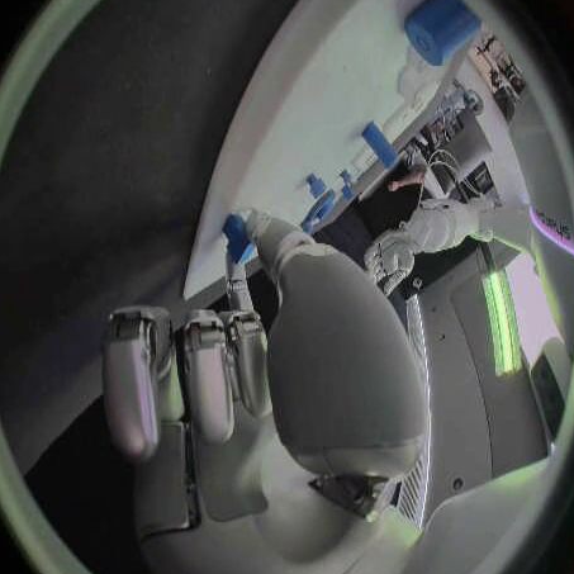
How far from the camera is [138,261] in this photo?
0.260 ft

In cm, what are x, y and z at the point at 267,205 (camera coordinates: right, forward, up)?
(-1.6, 13.8, 5.5)

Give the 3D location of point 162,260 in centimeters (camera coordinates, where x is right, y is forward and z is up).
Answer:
(-8.6, 9.9, 1.6)

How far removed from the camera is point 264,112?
0.057 m

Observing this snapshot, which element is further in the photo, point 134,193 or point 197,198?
point 197,198

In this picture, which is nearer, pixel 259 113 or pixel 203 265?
pixel 259 113

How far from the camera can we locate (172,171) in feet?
0.195

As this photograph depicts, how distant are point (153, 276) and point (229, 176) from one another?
82 mm

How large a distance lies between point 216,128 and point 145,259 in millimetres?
74

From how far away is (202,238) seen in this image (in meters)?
0.106

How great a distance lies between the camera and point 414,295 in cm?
257.4

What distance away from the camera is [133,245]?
6.8 centimetres

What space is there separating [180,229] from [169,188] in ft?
0.106

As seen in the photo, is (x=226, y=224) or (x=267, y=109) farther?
(x=226, y=224)

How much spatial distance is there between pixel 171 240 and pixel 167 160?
4.9 cm

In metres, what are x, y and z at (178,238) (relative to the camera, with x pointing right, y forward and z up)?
(-0.071, 0.097, 0.026)

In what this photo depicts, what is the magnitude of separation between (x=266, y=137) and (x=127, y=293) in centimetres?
12.0

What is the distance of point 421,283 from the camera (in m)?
2.507

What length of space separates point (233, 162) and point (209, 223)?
0.126 feet

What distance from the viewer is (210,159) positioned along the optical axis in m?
0.071

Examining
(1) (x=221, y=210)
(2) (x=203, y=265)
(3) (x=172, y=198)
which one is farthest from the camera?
(2) (x=203, y=265)

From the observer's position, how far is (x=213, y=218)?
0.321 ft

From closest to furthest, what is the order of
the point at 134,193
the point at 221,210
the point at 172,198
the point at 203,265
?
the point at 134,193, the point at 172,198, the point at 221,210, the point at 203,265
